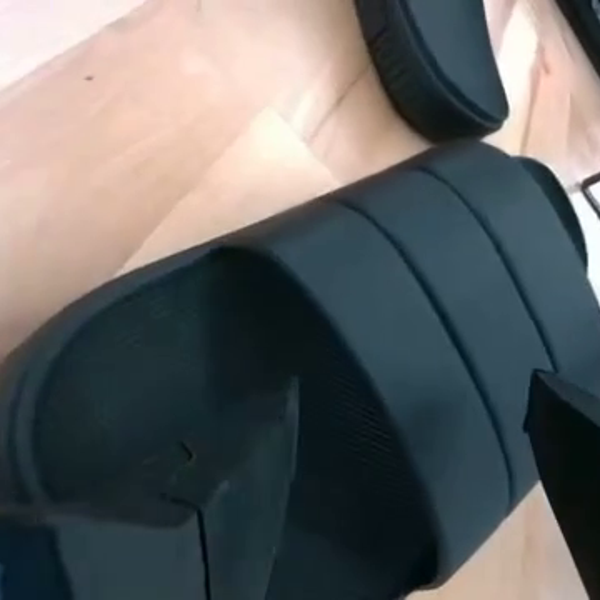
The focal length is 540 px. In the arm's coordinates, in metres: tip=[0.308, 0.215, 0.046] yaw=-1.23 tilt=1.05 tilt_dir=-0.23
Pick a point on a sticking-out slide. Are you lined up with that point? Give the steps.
Sticking-out slide: at (395, 299)
Where the gripper would land if it went straight down: (389, 397)
Error right in the image ≈ -0.001 m
Error up in the image ≈ 0.022 m
Image right, in the arm's axes = (cos(yaw), sin(yaw)) = (cos(-1.23), sin(-1.23)) = (0.334, -0.942)
Image up, in the arm's axes = (-sin(yaw), cos(yaw)) = (0.942, 0.334)
Move = error right × image right + error up × image up = -0.001 × (0.334, -0.942) + 0.022 × (0.942, 0.334) = (0.020, 0.008) m
Target = tip + move = (0.308, 0.215) + (0.020, 0.008) = (0.328, 0.223) m
Distance to move = √(0.020² + 0.008²) = 0.022 m
Lined up (within 0.02 m)? 0.022 ≥ 0.02, so no
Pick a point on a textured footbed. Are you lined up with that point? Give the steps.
Textured footbed: at (425, 34)
Where the gripper would land if it went straight down: (389, 397)
Error right in the image ≈ 0.055 m
Error up in the image ≈ 0.185 m
Image right, in the arm's axes = (cos(yaw), sin(yaw)) = (cos(-1.23), sin(-1.23)) = (0.334, -0.942)
Image up, in the arm's axes = (-sin(yaw), cos(yaw)) = (0.942, 0.334)
Move = error right × image right + error up × image up = 0.055 × (0.334, -0.942) + 0.185 × (0.942, 0.334) = (0.193, 0.010) m
Target = tip + move = (0.308, 0.215) + (0.193, 0.010) = (0.501, 0.225) m
Distance to move = √(0.193² + 0.010²) = 0.193 m
Lined up (within 0.02 m)? 0.193 ≥ 0.02, so no
